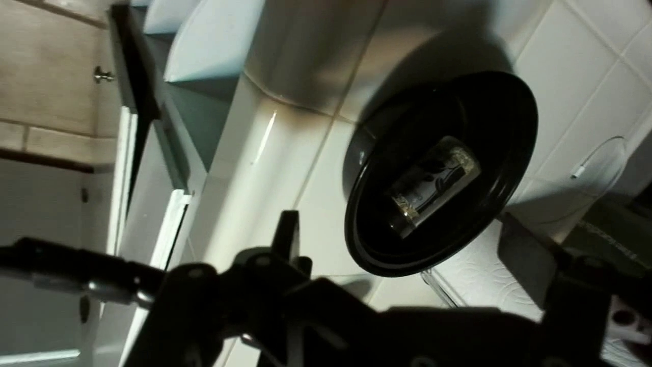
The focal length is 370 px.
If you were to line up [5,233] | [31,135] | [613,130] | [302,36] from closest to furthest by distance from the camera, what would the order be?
[302,36], [613,130], [5,233], [31,135]

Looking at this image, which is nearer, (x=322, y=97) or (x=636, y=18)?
(x=322, y=97)

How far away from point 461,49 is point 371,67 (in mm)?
82

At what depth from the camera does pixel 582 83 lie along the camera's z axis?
386 mm

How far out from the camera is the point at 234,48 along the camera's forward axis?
1.689 feet

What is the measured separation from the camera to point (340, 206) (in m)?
0.318

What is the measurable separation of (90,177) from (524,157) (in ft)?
3.022

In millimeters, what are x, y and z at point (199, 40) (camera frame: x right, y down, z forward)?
(-169, -190, 490)

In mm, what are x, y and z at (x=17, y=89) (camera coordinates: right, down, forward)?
(-755, -232, 907)

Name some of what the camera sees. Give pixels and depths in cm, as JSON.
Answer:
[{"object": "small labelled bottle", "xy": [438, 181], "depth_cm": 31.4}]

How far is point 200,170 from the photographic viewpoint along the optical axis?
340 mm

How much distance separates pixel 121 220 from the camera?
1.678 ft

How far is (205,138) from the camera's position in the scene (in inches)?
15.56

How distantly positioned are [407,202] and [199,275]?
23.6cm

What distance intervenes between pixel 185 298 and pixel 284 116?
0.542ft

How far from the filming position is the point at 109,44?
27.01 inches

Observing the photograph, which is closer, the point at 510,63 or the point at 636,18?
the point at 510,63

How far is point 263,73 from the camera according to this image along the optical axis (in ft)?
0.788
